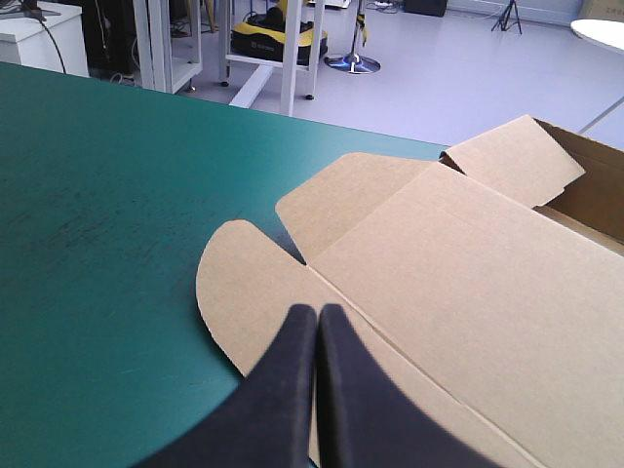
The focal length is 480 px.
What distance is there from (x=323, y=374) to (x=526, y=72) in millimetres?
4476

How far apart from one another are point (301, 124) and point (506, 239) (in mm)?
415

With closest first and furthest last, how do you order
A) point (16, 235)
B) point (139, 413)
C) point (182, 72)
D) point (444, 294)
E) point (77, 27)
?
point (139, 413) < point (444, 294) < point (16, 235) < point (77, 27) < point (182, 72)

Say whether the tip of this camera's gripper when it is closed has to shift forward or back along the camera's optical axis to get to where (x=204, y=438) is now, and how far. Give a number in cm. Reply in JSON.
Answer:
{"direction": "back", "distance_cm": 5.7}

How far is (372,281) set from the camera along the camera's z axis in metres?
0.404

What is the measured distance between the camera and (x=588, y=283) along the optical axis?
1.258 feet

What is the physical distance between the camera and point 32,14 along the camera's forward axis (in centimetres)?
211.4

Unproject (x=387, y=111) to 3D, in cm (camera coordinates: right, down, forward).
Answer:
(48.0, -62.3, 301.8)

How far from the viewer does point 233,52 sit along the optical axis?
298.1 centimetres

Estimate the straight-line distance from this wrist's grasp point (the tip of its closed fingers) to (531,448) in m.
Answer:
0.258

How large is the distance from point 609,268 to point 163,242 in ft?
1.303

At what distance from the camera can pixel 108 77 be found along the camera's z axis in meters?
2.801

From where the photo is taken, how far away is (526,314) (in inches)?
14.59

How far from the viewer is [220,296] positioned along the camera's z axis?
402mm

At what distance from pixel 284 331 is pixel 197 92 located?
2.975 meters

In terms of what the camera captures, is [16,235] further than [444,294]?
Yes

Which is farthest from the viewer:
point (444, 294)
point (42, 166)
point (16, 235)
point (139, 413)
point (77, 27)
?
point (77, 27)

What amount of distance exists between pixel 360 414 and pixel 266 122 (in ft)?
2.295

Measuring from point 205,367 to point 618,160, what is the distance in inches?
19.85

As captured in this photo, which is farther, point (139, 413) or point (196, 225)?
point (196, 225)

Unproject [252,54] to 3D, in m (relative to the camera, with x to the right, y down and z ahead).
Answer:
(-0.361, -0.963, 2.963)

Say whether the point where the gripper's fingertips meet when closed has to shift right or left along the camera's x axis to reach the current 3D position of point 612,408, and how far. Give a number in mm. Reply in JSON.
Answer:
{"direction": "right", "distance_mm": 196}

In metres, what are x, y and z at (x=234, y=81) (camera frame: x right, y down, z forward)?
(-0.492, -0.836, 3.110)

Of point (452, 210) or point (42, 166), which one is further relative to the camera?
point (42, 166)

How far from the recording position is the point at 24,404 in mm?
324

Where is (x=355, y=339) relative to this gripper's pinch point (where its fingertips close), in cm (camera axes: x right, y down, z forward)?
(0.8, -0.6, -2.3)

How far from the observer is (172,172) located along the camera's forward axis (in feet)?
1.947
